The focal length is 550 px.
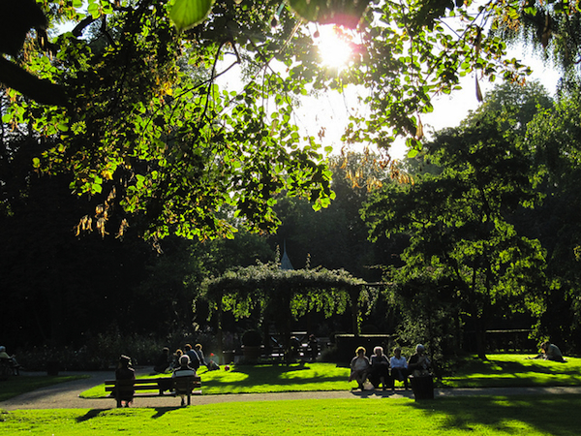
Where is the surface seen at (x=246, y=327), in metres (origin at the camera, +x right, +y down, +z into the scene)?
(-3.40, 8.48, 42.22)

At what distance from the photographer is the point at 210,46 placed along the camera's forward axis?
27.8ft

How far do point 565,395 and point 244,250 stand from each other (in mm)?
28550

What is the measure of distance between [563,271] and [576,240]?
10.4ft

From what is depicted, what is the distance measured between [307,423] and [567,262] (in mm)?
15231

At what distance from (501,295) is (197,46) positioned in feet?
61.4

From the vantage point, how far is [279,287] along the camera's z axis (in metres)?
26.8

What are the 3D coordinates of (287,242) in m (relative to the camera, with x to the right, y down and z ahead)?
(-0.34, 2.48, 54.88)

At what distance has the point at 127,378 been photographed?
13859 millimetres

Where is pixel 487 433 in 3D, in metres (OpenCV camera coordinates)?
(3.08, 3.37, 8.55)

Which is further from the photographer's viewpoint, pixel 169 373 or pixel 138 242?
pixel 138 242

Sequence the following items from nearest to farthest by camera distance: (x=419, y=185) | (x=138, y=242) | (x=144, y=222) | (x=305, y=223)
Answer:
(x=144, y=222) → (x=419, y=185) → (x=138, y=242) → (x=305, y=223)

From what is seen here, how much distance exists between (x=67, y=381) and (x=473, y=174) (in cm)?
1859

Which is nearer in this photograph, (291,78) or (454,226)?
(291,78)

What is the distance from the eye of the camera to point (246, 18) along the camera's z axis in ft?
26.4

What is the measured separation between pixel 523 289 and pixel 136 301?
23.7 metres

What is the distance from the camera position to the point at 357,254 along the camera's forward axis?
53.0 m

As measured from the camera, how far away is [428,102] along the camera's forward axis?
827 centimetres

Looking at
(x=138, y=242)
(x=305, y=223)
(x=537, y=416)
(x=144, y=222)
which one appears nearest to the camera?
(x=144, y=222)

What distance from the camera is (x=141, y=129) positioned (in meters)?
9.21

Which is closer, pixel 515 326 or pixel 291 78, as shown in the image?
pixel 291 78

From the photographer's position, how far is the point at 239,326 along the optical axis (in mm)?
42562

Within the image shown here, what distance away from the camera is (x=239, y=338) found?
38750 millimetres
